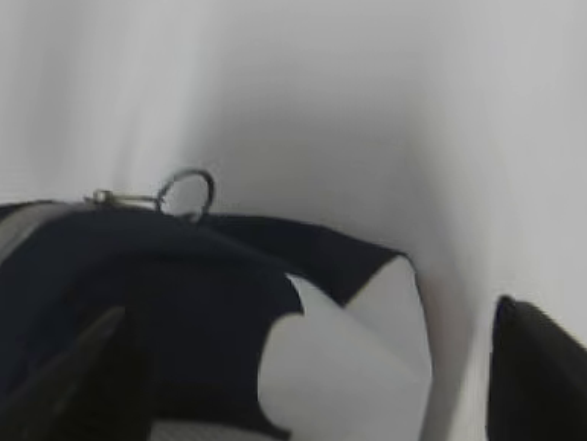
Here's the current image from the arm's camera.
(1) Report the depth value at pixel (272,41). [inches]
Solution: 16.6 in
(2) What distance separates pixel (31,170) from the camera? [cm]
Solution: 53.2 cm
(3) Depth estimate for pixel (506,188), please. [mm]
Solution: 338 mm
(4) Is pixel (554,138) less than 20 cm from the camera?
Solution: Nope
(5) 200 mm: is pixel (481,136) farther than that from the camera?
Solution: Yep
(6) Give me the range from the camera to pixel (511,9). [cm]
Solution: 34.2 cm
